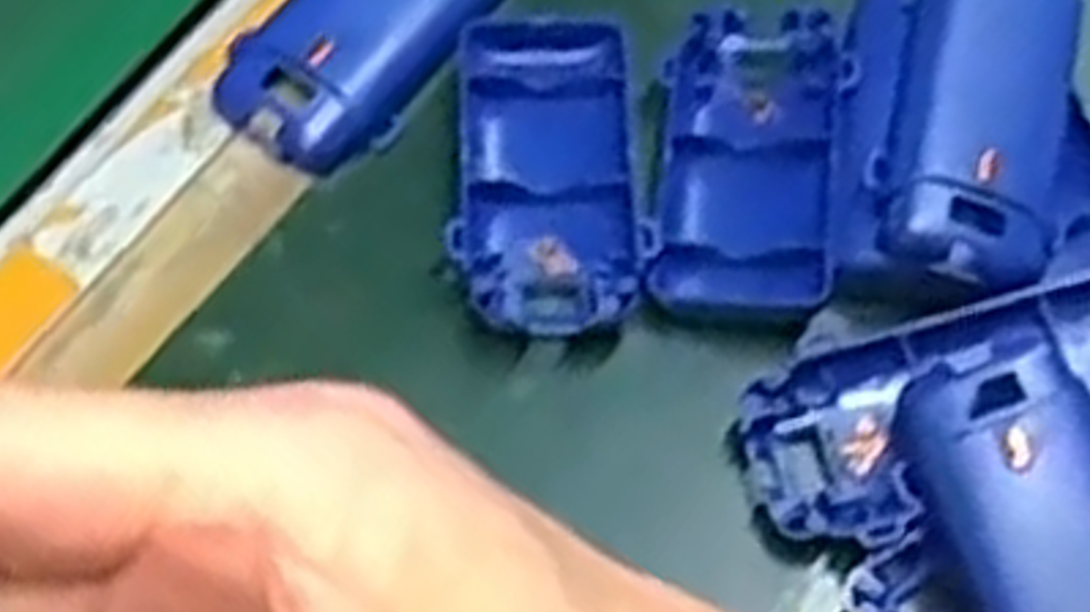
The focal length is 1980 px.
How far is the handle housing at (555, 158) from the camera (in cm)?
51.3
